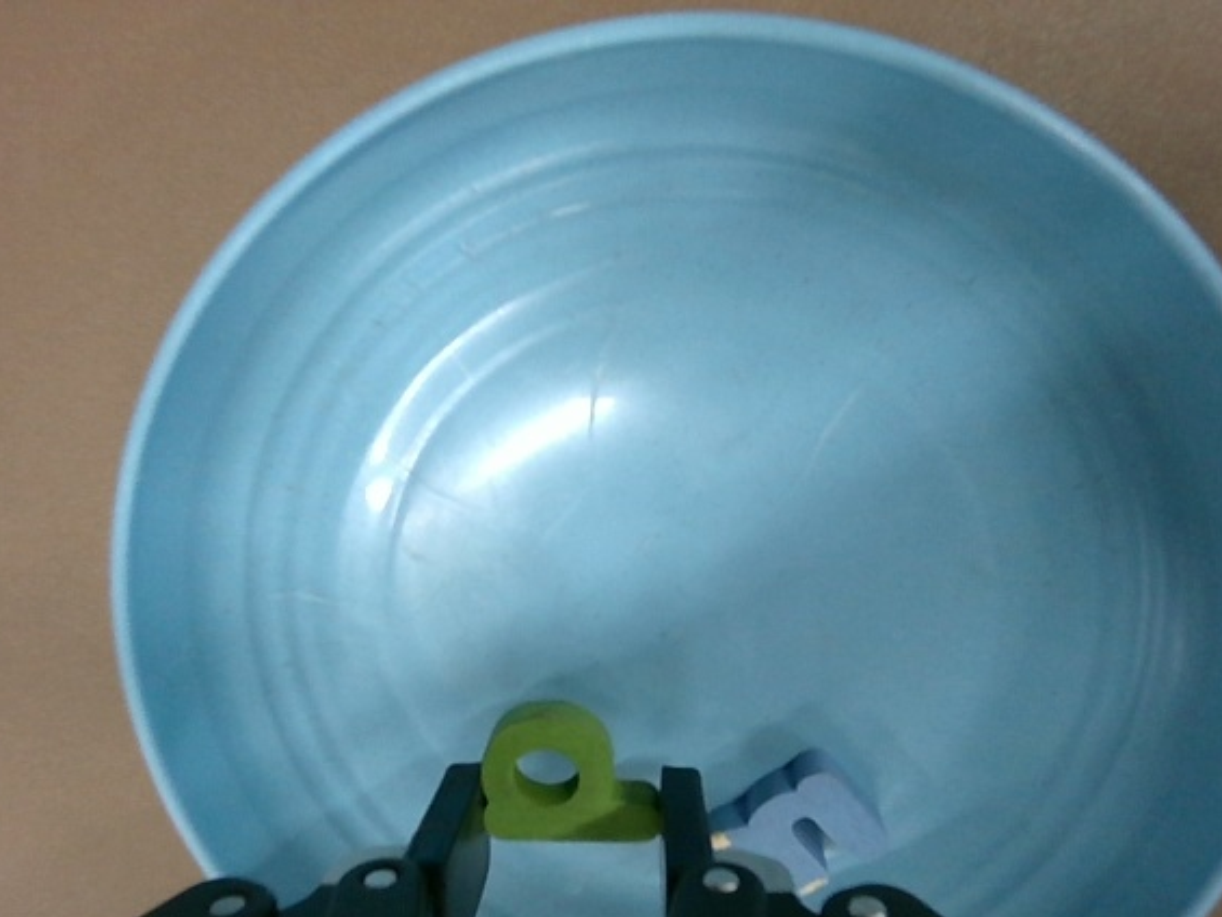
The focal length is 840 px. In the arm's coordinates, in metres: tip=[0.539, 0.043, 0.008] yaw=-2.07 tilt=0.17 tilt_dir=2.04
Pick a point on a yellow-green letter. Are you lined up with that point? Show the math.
Yellow-green letter: pixel (554, 779)
Spot straight below the gripper: (578, 816)
Gap right in the image ≈ -0.004 m
Gap up in the image ≈ 0.011 m
Image right, in the arm's axes = (cos(yaw), sin(yaw)) = (cos(-2.07), sin(-2.07)) = (-0.479, -0.878)
Image up, in the arm's axes = (-sin(yaw), cos(yaw)) = (0.878, -0.479)
Move = gap right · image right + gap up · image up = -0.004 · (-0.479, -0.878) + 0.011 · (0.878, -0.479) = (0.012, -0.002) m
New position = tip + move = (0.539, 0.043) + (0.012, -0.002) = (0.551, 0.041) m
Length of the move = √(0.012² + (-0.002)²) = 0.012 m
Lined up (within 0.02 m)? 0.012 < 0.02, so yes
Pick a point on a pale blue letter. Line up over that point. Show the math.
Pale blue letter: pixel (807, 820)
Spot straight below the gripper: (578, 816)
Gap right in the image ≈ 0.046 m
Gap up in the image ≈ 0.003 m
Image right, in the arm's axes = (cos(yaw), sin(yaw)) = (cos(-2.07), sin(-2.07)) = (-0.479, -0.878)
Image up, in the arm's axes = (-sin(yaw), cos(yaw)) = (0.878, -0.479)
Move = gap right · image right + gap up · image up = 0.046 · (-0.479, -0.878) + 0.003 · (0.878, -0.479) = (-0.019, -0.042) m
New position = tip + move = (0.539, 0.043) + (-0.019, -0.042) = (0.520, 0.001) m
Length of the move = √((-0.019)² + (-0.042)²) = 0.046 m
Already lined up (within 0.02 m)? 0.046 ≥ 0.02, so no
